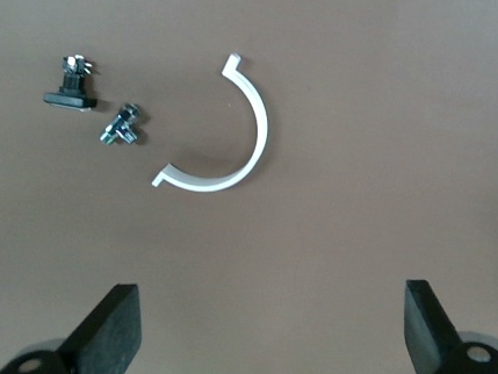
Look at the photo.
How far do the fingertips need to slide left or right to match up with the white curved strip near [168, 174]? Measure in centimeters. left 15.8
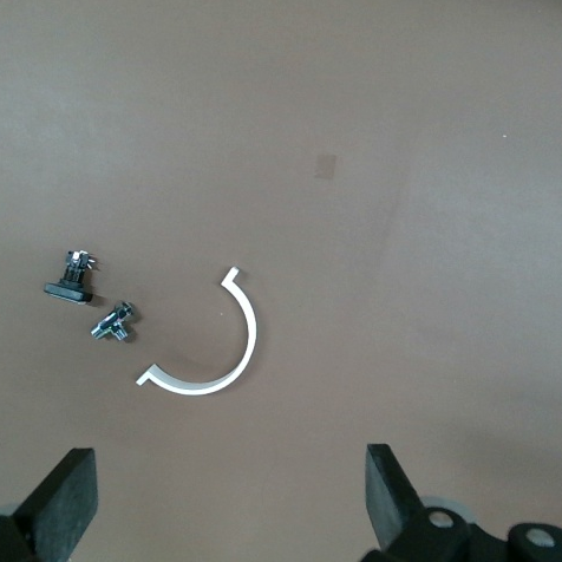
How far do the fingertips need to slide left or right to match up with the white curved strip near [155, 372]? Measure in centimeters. left 12.8
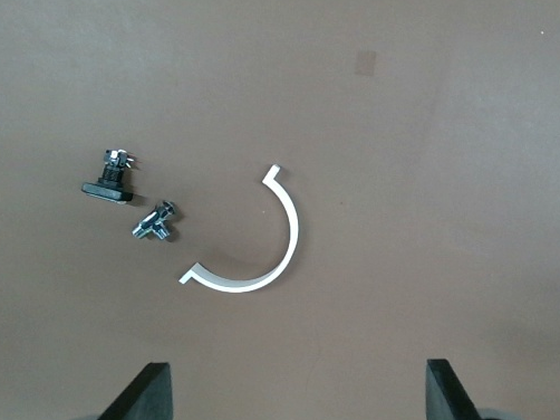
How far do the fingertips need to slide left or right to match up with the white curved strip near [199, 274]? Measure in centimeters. left 15.6
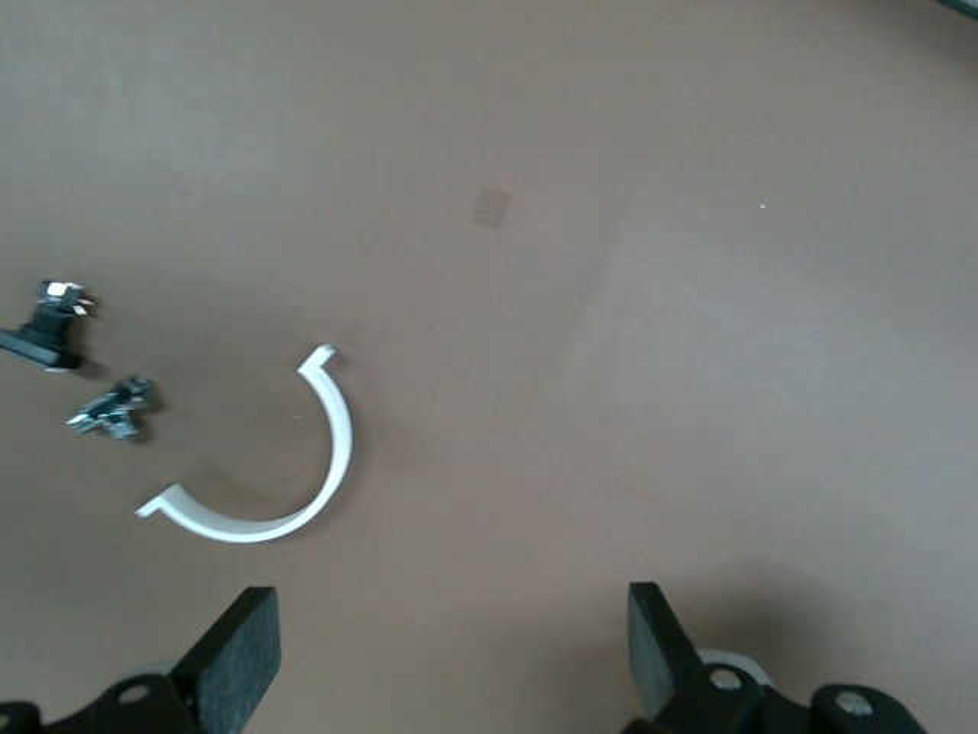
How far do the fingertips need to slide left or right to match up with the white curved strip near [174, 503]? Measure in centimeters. left 23.9
